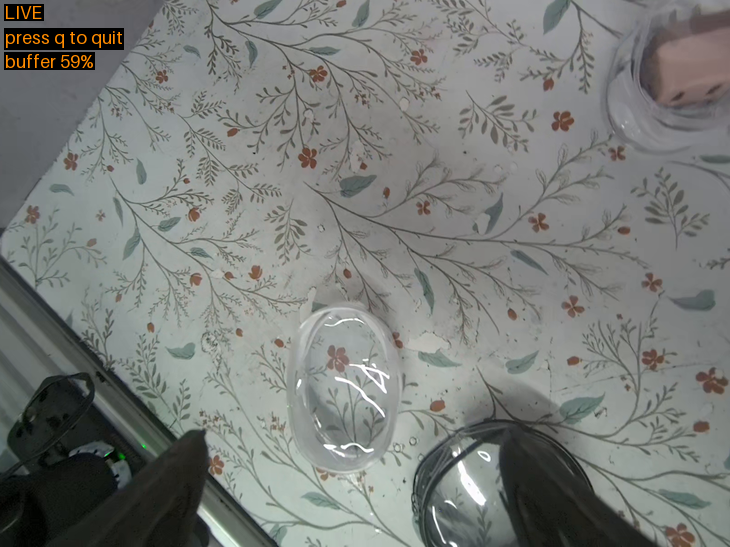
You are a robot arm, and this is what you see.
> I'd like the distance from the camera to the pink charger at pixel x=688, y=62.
Approx. 20.4 cm
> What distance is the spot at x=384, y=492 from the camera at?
Approx. 22.3 cm
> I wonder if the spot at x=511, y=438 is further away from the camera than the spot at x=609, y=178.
No
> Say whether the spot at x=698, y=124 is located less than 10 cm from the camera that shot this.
No
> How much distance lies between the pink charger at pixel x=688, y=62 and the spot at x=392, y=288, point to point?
Approx. 24.3 cm
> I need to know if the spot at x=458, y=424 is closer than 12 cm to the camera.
No
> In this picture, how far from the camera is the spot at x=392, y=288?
Approx. 24.2 cm
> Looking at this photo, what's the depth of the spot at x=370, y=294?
Approx. 24.4 cm
